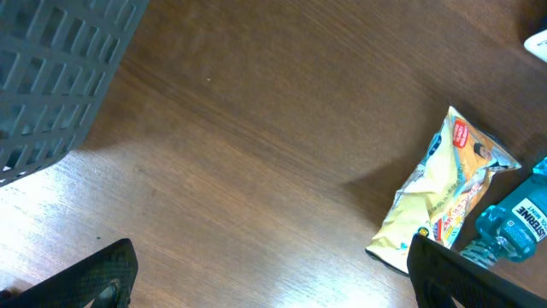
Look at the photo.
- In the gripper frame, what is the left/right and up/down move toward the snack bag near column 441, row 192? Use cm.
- In the gripper frame, pointing the fingers straight at the snack bag near column 441, row 192 calls for a shift of 19.5 centimetres to the right and 10.8 centimetres down.
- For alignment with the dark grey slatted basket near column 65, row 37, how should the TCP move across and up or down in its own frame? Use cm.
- The gripper should go 15.0 centimetres to the left and 6.1 centimetres up.
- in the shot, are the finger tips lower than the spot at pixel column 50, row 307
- No.
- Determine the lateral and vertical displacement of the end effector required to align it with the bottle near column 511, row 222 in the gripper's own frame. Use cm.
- To line the gripper up with the bottle near column 511, row 222 in its own frame, it should move 29.0 centimetres to the right and 15.0 centimetres down.
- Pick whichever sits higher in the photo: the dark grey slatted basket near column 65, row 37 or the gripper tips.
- The dark grey slatted basket near column 65, row 37 is higher in the photo.
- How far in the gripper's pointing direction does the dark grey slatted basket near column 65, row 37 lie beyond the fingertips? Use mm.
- 144 millimetres along the approach axis.
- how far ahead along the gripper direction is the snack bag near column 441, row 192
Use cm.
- Close to 19.9 centimetres.
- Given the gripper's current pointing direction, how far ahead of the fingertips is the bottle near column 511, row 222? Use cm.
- Something like 19.4 centimetres.
